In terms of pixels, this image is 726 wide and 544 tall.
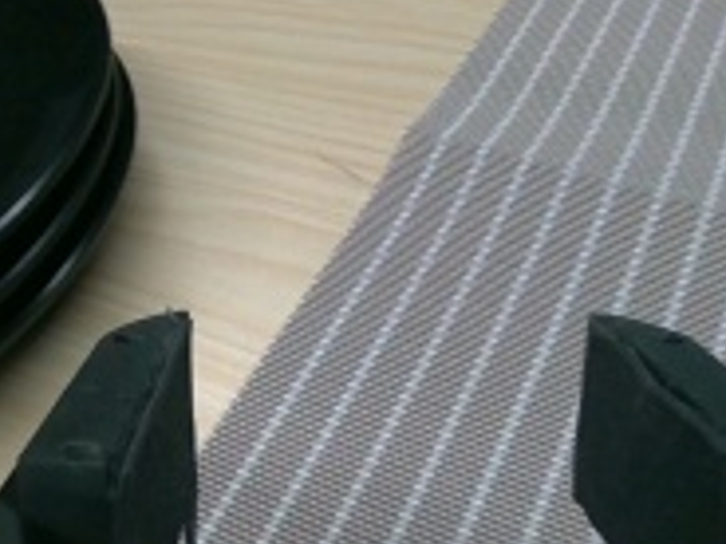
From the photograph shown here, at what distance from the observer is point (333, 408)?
0.684 ft

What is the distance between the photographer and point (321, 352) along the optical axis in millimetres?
220

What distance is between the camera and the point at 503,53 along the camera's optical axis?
1.003 feet

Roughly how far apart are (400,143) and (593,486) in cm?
18.8

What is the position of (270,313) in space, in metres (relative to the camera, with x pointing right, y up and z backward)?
(-0.025, -0.011, -0.230)

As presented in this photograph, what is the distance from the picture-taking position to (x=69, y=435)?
73 millimetres

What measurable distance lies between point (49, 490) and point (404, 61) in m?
0.258

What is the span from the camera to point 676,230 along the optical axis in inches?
9.61

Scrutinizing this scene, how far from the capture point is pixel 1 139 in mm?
250

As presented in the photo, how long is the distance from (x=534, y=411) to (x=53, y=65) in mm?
174

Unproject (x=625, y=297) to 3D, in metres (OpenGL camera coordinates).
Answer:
(0.068, -0.007, -0.229)

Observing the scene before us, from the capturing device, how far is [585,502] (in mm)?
102

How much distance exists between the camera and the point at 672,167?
261 mm

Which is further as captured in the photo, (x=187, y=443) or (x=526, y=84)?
(x=526, y=84)

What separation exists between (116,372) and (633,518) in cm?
5.6

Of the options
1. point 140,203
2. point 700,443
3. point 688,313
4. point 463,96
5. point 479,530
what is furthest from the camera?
point 463,96

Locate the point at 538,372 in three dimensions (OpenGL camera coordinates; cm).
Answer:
(4.3, -2.5, -21.4)

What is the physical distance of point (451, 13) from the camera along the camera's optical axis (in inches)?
12.77

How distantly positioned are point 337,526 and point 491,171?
12.3cm

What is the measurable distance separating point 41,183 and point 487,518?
0.128m

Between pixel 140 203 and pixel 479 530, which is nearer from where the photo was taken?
pixel 479 530

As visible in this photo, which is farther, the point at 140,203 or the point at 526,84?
the point at 526,84

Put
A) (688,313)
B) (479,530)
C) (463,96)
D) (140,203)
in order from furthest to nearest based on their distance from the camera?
(463,96)
(140,203)
(688,313)
(479,530)
